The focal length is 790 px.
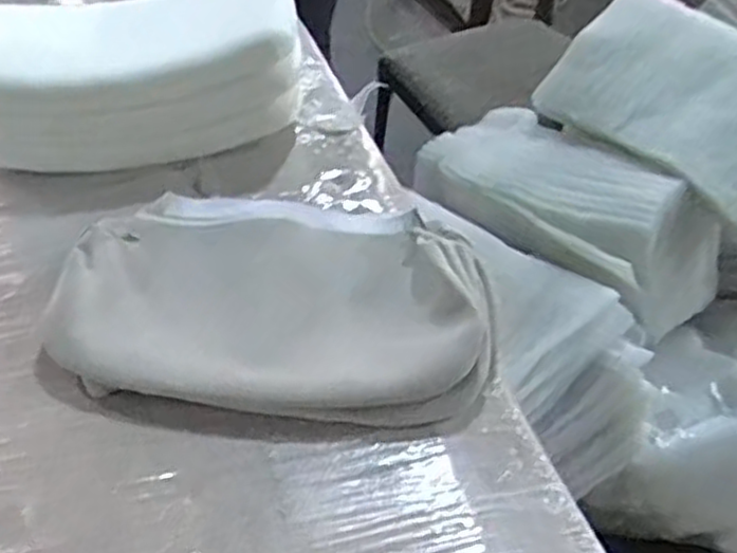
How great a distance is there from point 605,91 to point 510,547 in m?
0.945

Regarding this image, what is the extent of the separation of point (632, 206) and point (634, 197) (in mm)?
17

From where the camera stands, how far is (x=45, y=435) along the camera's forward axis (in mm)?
728

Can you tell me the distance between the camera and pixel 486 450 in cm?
75.1

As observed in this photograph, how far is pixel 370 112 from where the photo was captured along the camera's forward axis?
6.588ft

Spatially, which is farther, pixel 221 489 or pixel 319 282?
pixel 319 282

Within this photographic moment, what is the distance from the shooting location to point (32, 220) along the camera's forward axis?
0.989 metres

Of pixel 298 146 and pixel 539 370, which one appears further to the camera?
pixel 539 370

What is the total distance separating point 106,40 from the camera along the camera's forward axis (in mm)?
1189

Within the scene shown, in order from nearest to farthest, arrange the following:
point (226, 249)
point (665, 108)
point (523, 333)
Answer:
1. point (226, 249)
2. point (523, 333)
3. point (665, 108)

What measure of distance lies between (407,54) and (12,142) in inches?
41.43

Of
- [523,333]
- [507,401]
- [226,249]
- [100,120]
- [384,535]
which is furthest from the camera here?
[523,333]

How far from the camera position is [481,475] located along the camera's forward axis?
72.2cm

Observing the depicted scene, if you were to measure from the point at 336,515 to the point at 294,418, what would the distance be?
107 mm

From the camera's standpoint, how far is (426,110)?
1.841 meters

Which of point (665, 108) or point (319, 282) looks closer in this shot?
point (319, 282)

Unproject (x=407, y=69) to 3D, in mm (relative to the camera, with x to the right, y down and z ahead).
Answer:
(84, -471, 1843)

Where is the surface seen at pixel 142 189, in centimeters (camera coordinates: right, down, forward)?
(-29.6, -11.3, 100.6)

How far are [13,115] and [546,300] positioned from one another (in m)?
0.817

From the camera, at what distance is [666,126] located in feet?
4.370

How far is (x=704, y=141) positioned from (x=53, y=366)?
101.6 cm

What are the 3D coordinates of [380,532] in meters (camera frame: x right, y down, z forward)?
(0.009, 0.220, 0.671)

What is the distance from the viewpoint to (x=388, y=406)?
2.506ft
